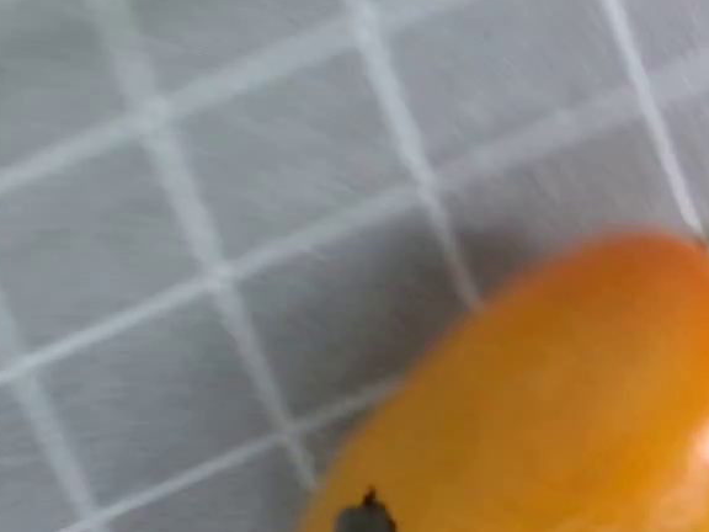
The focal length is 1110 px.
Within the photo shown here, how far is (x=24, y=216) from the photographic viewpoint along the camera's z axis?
0.245 meters

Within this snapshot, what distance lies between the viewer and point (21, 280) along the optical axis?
9.68 inches

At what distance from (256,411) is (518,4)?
0.105 m

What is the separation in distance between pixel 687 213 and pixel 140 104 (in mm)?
121

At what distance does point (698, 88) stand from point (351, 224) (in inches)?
3.10

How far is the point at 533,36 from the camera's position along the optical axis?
0.246 metres

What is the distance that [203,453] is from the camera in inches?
9.92

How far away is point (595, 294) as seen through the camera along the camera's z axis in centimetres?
20.5

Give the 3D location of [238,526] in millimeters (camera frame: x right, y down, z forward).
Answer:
(-27, 60, 254)

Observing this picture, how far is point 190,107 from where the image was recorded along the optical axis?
0.801ft

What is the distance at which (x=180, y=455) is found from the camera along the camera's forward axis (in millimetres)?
252

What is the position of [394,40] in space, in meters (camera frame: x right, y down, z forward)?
(0.008, -0.048, 0.245)

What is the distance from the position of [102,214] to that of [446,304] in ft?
0.259

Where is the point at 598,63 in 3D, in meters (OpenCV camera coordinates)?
(0.052, -0.043, 0.247)

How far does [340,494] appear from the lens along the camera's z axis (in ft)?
0.706

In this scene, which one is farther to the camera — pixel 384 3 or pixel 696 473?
pixel 384 3

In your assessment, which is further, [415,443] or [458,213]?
[458,213]

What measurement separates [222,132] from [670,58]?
9.7 centimetres

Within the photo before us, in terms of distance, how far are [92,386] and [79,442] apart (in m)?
0.014

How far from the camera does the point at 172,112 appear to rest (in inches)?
9.61

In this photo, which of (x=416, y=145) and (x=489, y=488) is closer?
(x=489, y=488)
